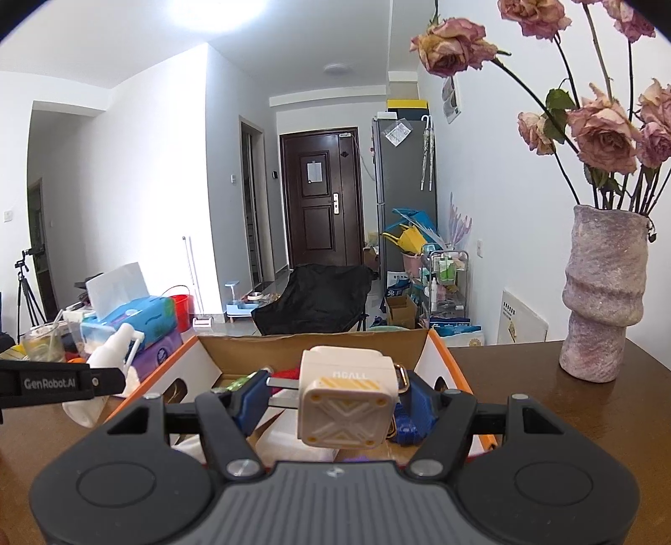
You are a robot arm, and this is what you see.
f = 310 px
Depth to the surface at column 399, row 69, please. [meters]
2.776 meters
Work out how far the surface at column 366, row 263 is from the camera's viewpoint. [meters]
4.331 meters
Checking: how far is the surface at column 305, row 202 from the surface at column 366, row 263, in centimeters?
131.0 centimeters
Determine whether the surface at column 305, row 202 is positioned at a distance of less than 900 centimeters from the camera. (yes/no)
yes
